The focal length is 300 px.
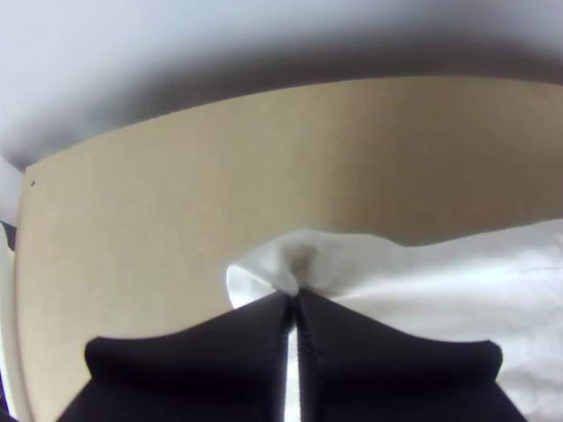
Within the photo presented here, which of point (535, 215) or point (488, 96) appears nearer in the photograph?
point (535, 215)

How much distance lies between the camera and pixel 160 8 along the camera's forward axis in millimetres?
311

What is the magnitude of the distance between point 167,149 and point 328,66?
0.343 m

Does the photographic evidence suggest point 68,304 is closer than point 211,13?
Yes

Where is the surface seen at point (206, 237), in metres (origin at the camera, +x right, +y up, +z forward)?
(-0.052, -0.019, 0.206)

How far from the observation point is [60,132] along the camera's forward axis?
49.4 cm

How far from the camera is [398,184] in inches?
8.02

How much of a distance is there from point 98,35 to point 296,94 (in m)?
0.331

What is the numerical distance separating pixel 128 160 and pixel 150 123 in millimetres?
39

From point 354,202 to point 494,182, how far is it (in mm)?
121

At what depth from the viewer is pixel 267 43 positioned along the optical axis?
406 mm

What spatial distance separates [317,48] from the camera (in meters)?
0.422

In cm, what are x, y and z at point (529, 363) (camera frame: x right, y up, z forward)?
(17.9, -10.9, 14.0)

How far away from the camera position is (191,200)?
21.6 centimetres

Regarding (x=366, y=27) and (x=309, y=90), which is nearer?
(x=309, y=90)

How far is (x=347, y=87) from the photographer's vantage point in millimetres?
235

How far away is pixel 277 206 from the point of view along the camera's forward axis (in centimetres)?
20.8

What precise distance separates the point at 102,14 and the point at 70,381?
0.433 metres

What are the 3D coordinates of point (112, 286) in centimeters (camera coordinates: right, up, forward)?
(-13.1, -5.8, 20.2)

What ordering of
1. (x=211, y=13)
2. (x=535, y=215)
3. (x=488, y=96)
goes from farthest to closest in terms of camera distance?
(x=211, y=13)
(x=488, y=96)
(x=535, y=215)

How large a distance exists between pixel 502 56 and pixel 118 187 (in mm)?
654

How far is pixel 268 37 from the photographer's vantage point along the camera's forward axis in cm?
39.5

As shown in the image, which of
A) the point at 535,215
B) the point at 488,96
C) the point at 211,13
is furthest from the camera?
the point at 211,13
